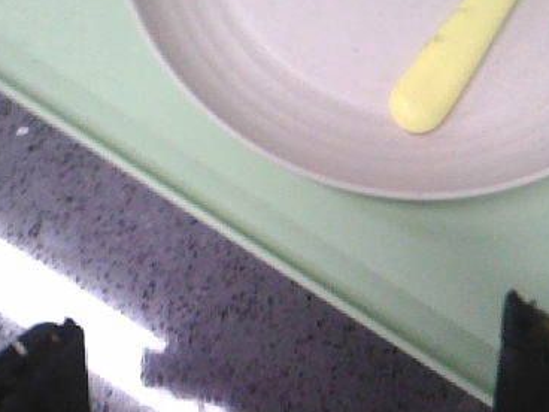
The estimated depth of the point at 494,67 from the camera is 11.1 in.
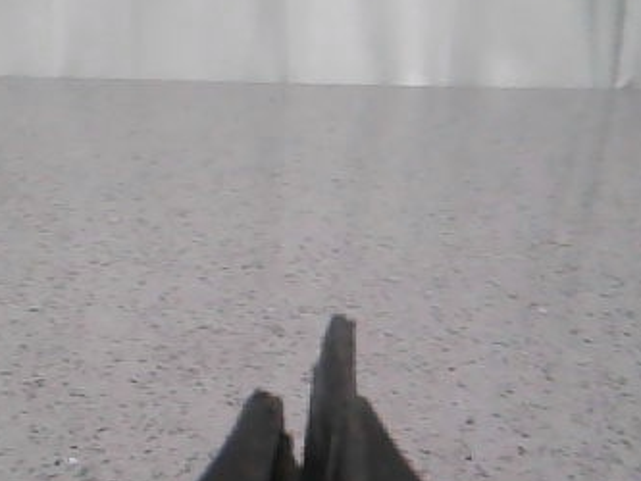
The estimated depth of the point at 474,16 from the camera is 28.6 in.
